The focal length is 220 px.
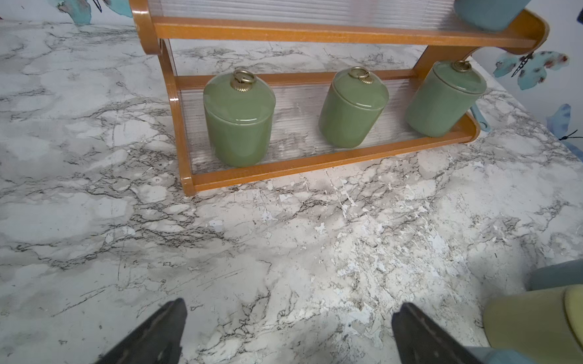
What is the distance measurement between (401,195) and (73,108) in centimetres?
46.5

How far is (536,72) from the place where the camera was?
57.0 centimetres

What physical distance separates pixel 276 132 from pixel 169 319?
0.285 m

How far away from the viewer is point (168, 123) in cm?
30.9

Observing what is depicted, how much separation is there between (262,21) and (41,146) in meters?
0.291

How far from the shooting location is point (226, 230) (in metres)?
0.251

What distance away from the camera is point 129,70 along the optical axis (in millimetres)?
344

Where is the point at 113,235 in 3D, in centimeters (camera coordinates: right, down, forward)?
(-18.3, 5.1, 22.5)

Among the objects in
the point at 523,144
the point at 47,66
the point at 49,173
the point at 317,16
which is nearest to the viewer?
the point at 317,16

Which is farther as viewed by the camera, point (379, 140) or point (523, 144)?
point (523, 144)

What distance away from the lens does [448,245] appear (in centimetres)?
30.5

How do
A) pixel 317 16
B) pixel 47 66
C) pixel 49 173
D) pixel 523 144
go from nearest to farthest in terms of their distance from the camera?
1. pixel 317 16
2. pixel 49 173
3. pixel 47 66
4. pixel 523 144

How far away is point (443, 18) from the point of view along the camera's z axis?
292 mm

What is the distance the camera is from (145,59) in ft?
1.199

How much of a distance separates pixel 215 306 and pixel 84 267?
129 millimetres

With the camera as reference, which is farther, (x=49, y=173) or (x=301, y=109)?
(x=301, y=109)

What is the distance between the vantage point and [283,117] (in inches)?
14.07

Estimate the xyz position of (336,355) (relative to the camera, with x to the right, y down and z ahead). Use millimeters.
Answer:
(43, 156, 213)

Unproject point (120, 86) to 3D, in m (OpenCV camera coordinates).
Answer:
(-0.252, -0.132, 0.325)

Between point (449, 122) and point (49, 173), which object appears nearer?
point (49, 173)

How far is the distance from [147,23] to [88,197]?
0.633ft

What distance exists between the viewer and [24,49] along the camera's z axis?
32.3 centimetres

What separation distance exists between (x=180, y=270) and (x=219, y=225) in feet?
0.186
